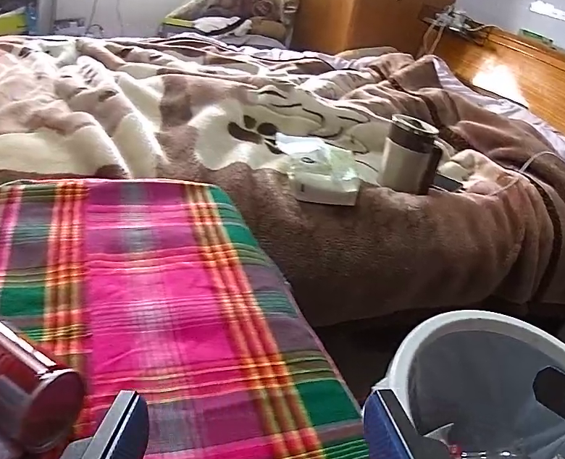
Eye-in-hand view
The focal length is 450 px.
The distance between the lens and pixel (115, 355) is 25.3 cm.
From the lens, pixel (219, 195) is about 46.1 cm away.
Pixel (111, 272) and pixel (115, 355) sit about 8.5 cm from each other.
The depth of pixel (356, 145) is 87.7 cm.
Looking through the camera, pixel (106, 8) is about 222.9 cm away.
Between pixel (88, 57) and pixel (111, 272), the lens is nearest to pixel (111, 272).
